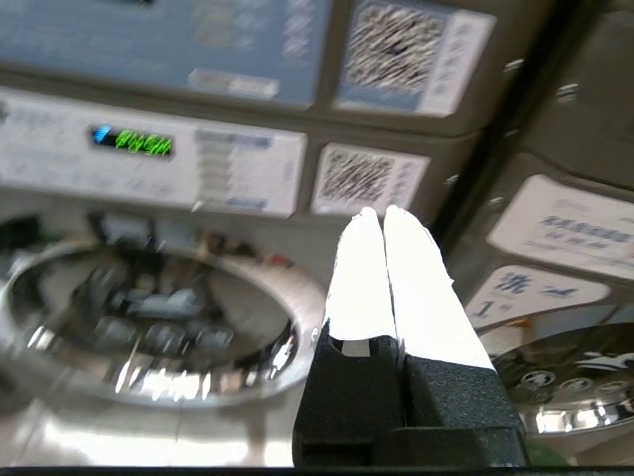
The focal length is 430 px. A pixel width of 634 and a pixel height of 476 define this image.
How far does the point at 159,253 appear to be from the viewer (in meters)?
0.546

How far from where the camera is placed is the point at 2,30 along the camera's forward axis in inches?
12.46

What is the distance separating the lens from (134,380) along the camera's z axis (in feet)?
2.695

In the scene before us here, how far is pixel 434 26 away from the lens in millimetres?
310

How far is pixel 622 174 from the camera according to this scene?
37.8 centimetres

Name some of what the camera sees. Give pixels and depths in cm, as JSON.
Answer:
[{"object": "chrome washer doors", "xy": [120, 311], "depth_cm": 65.8}]

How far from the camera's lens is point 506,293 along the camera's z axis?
21.08 inches

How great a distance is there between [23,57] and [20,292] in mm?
401

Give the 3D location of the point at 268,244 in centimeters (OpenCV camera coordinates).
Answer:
(-5.5, 0.8, 50.4)

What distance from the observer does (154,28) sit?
310mm

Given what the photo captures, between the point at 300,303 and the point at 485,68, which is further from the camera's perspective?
the point at 300,303

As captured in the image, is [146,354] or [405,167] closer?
[405,167]

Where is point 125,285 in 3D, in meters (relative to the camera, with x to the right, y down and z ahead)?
(-0.259, 0.064, 0.606)

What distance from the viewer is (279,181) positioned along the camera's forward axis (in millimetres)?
426

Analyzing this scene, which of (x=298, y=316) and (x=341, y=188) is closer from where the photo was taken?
(x=341, y=188)

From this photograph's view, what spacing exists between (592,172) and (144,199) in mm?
432

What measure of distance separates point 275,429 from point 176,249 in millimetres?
708

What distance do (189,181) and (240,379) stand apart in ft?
1.644
